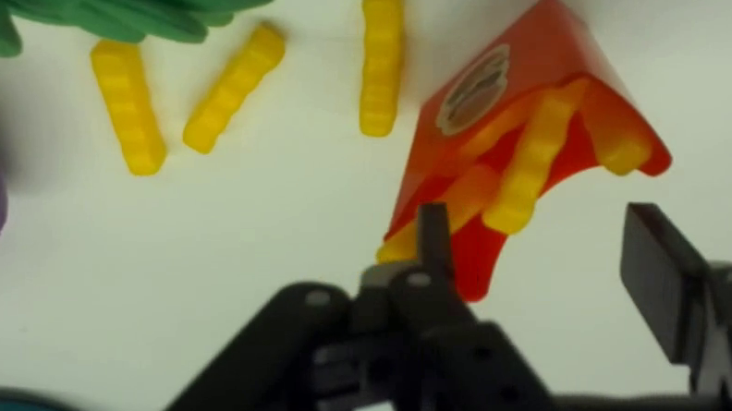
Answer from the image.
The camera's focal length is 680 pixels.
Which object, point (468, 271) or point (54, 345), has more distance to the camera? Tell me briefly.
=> Point (54, 345) is further.
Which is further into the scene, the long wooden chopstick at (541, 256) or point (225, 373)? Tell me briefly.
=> I can't tell, because I don't see any long wooden chopstick.
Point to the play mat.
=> This photo doesn't show any play mat.
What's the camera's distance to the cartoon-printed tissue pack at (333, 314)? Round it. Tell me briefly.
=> I'd need a view that shows the cartoon-printed tissue pack, and this one doesn't.
